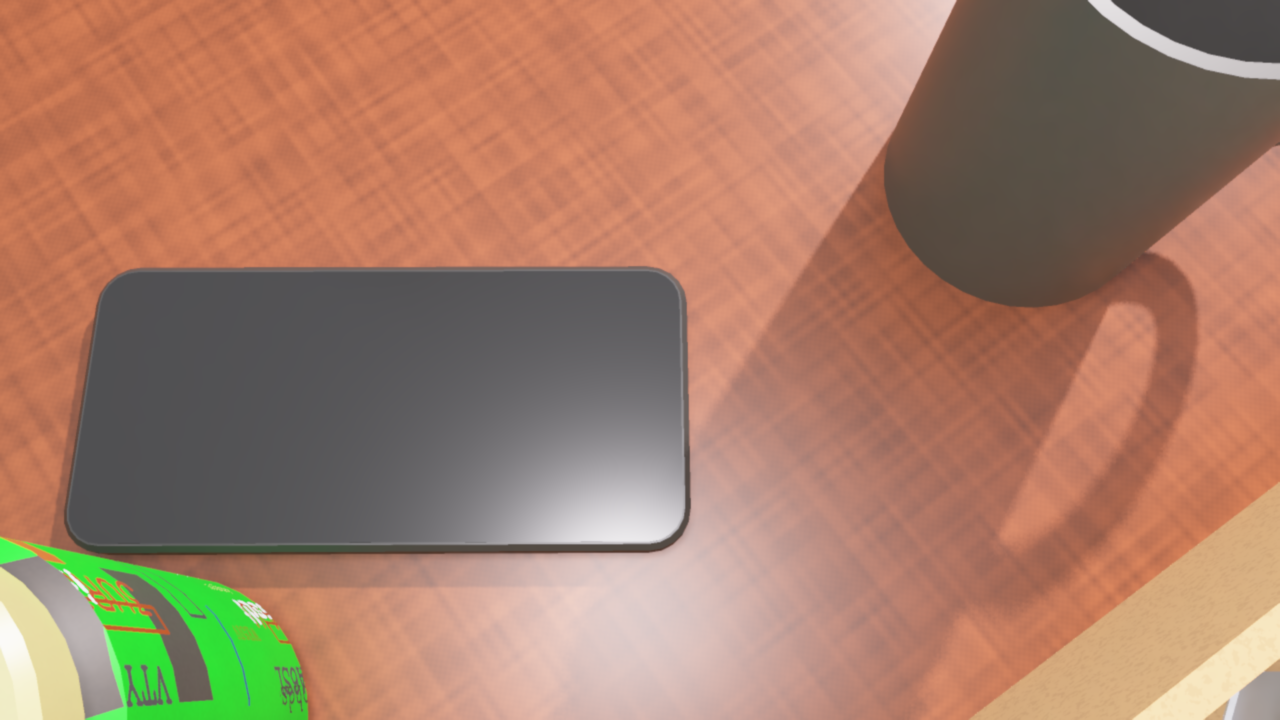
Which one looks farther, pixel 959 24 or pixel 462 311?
pixel 462 311

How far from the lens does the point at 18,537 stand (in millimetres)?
257

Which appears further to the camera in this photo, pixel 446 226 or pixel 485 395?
pixel 446 226

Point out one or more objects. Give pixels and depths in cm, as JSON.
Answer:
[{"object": "phone", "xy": [384, 412], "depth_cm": 25.8}]

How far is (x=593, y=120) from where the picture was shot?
0.956 feet

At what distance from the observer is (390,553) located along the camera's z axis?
254mm

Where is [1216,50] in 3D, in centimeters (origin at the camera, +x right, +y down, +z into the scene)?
(13.6, -7.3, 24.4)

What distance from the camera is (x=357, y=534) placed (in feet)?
0.82

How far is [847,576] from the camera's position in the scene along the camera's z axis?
0.26 meters

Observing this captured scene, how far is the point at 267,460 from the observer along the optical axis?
0.835 ft

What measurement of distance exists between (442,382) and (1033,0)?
159 mm

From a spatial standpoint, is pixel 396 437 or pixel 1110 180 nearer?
pixel 1110 180

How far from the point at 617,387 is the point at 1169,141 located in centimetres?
13.4

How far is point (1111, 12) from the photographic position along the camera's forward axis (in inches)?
6.81

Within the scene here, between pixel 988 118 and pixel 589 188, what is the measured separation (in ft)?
0.36

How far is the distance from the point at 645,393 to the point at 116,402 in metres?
0.13

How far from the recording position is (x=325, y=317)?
0.870ft

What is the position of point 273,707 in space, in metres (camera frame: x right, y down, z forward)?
(-0.077, 0.073, 0.218)
